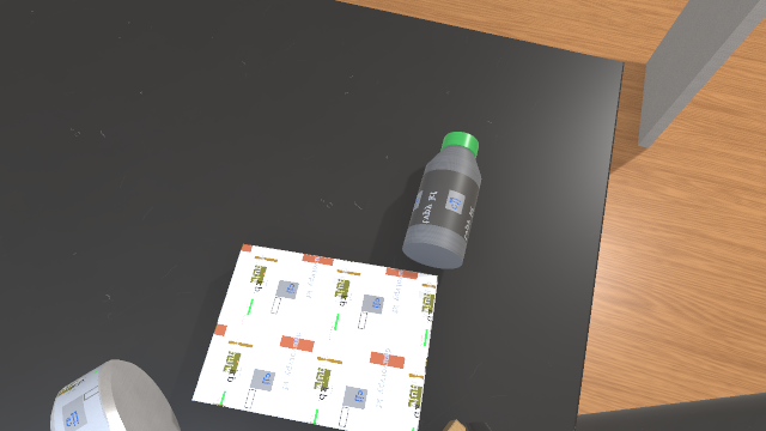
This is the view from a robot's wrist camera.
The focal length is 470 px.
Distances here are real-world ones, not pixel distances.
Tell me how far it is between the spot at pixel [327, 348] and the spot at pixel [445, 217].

12.5 centimeters

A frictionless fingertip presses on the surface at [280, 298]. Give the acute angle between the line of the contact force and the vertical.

0 deg

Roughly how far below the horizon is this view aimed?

65 deg

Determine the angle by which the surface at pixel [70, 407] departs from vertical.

66 deg

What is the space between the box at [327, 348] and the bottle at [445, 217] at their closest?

1.5 centimeters

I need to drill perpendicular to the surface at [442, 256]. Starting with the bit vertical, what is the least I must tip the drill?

90 deg

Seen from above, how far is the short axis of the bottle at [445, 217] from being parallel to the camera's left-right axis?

18 deg

